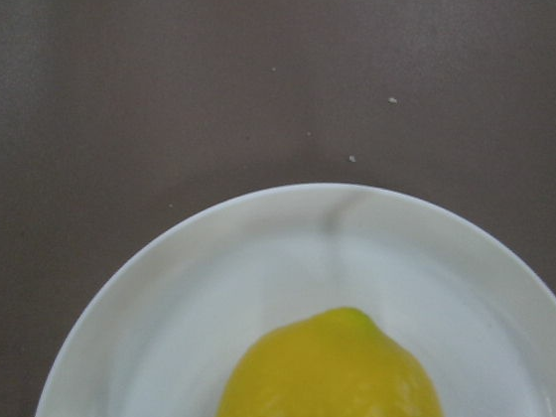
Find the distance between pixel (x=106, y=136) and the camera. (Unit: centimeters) approximately 17.0 centimeters
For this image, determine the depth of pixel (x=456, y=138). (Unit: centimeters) approximately 17.4 centimeters
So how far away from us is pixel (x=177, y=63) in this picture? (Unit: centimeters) approximately 17.3 centimeters
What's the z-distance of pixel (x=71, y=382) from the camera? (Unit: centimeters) approximately 14.5 centimeters
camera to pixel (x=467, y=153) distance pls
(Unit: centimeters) approximately 17.3 centimeters
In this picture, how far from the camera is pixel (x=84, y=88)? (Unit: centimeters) approximately 17.1 centimeters
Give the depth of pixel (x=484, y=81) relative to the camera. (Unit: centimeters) approximately 17.6 centimeters
